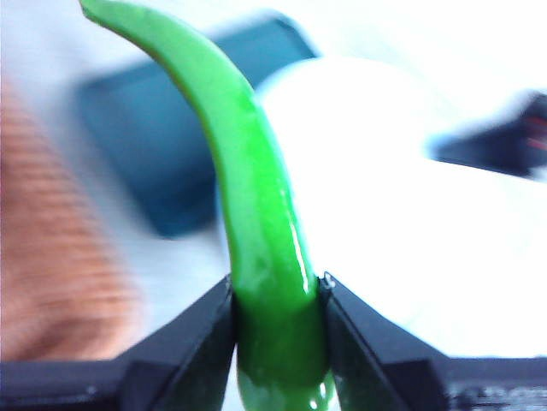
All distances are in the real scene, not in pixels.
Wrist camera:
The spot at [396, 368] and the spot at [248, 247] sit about 5.1 cm from each other.
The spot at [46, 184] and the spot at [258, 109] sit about 19.4 cm from each other.
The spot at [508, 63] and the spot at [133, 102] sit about 58.3 cm from each other.
